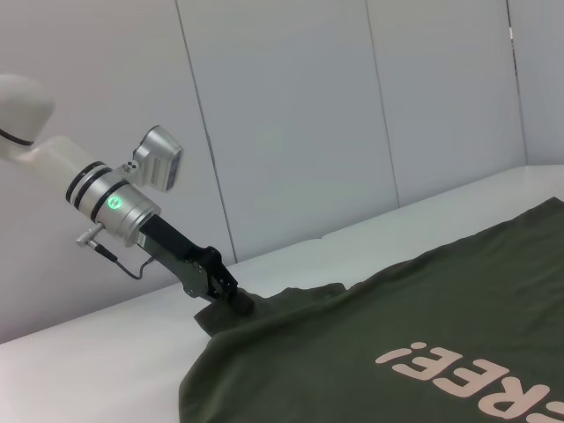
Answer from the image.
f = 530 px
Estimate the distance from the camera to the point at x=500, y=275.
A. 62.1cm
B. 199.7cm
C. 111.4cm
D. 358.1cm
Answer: A
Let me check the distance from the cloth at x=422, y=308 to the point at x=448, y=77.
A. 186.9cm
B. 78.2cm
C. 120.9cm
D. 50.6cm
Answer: B
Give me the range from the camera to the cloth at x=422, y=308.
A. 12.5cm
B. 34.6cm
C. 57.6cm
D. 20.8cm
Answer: C
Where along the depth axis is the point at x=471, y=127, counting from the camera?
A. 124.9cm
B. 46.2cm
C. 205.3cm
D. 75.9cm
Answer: A
